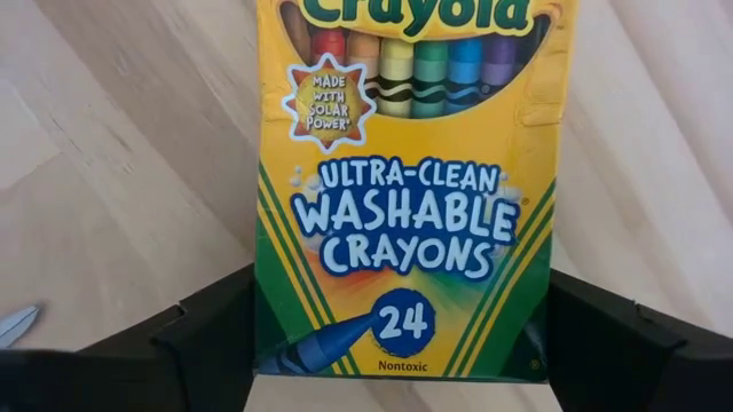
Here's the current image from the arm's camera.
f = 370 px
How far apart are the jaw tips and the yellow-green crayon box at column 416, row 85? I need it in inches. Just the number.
2.1
